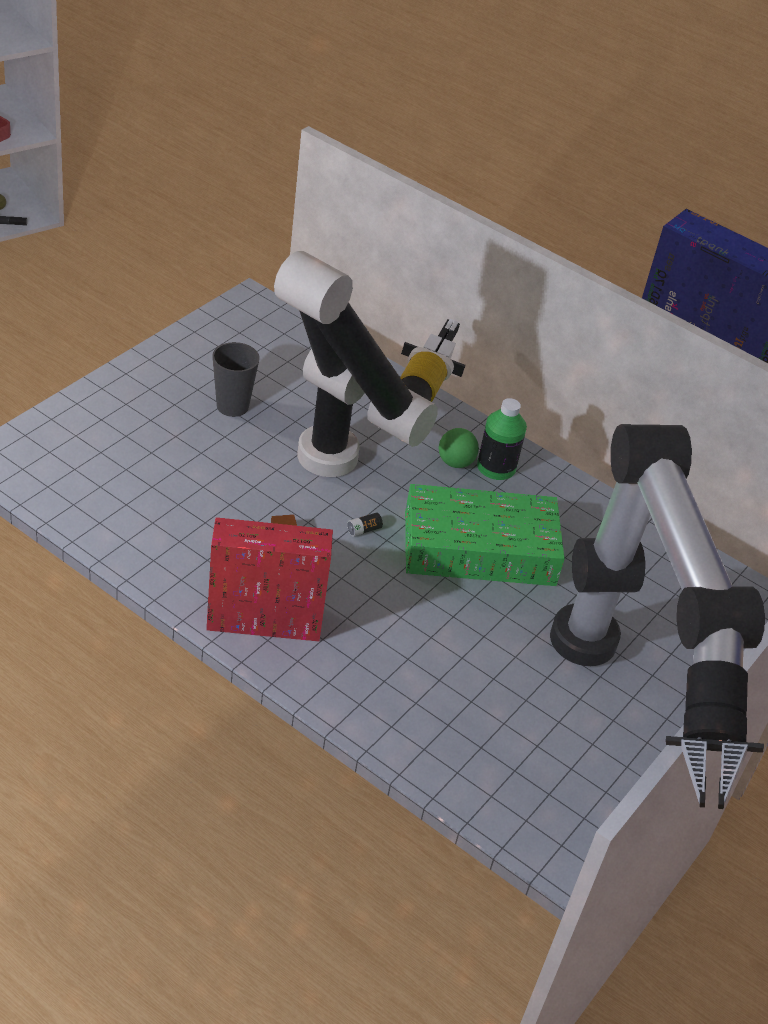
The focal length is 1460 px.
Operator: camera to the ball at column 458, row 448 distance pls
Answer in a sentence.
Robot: The ball at column 458, row 448 is at a depth of 2.38 metres.
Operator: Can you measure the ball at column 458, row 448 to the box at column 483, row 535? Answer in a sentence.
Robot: The ball at column 458, row 448 and the box at column 483, row 535 sit about 0.21 metres from each other.
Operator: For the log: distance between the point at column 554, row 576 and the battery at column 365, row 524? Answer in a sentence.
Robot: The direct distance between the point at column 554, row 576 and the battery at column 365, row 524 works out to 0.30 metres.
